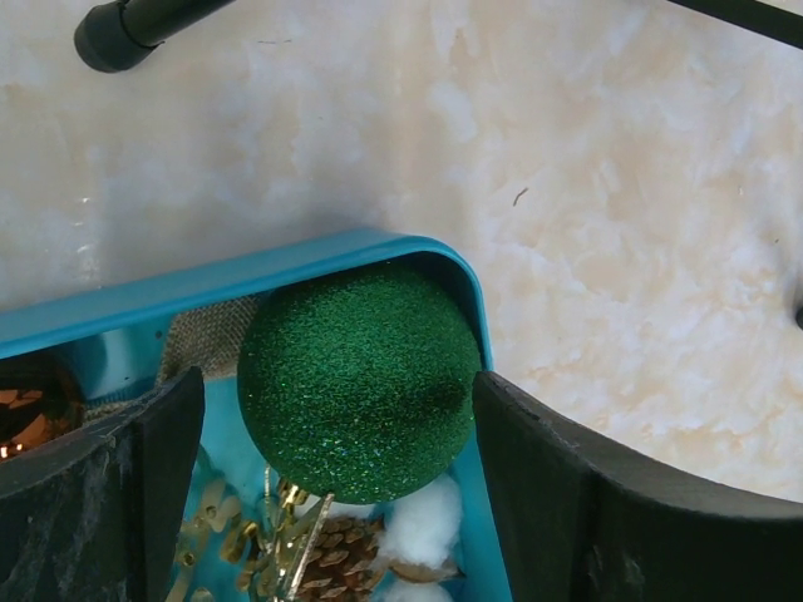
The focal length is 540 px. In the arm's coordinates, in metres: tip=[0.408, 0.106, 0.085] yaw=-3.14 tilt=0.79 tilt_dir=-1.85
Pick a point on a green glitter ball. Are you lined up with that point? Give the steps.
Green glitter ball: pixel (360, 354)
Spot straight below the gripper: (337, 379)
Error right in the picture ≈ 0.006 m
Error up in the picture ≈ 0.007 m
Picture right, in the arm's axes = (cos(yaw), sin(yaw)) = (cos(-3.14), sin(-3.14)) = (-1.000, -0.002)
Picture up, in the arm's axes = (-sin(yaw), cos(yaw)) = (0.002, -1.000)
Move = error right × picture right + error up × picture up = 0.006 × (-1.000, -0.002) + 0.007 × (0.002, -1.000) = (-0.006, -0.007) m
Target = tip + move = (0.408, 0.106) + (-0.006, -0.007) = (0.402, 0.099) m
Length of the move = √((-0.006)² + (-0.007)²) = 0.009 m
Lined up (within 0.02 m)? 0.009 < 0.02, so yes
